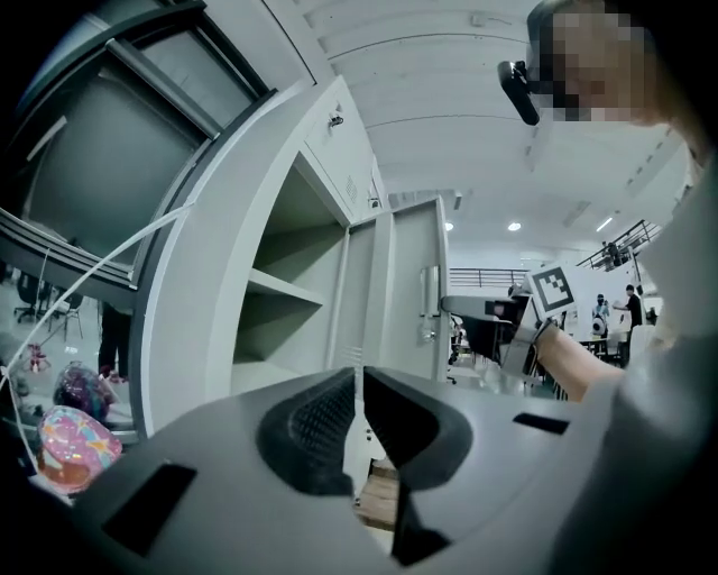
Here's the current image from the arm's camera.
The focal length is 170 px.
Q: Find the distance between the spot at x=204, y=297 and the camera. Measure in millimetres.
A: Roughly 159 mm.
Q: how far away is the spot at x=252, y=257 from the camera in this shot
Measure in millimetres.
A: Estimated at 186 mm.
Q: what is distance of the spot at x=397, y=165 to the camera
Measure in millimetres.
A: Approximately 1717 mm.
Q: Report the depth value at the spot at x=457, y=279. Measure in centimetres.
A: The camera is 587.5 cm from the spot at x=457, y=279.
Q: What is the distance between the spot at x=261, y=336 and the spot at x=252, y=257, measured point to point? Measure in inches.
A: I'd say 15.8 in.
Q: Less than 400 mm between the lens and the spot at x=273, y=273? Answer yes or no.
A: No.
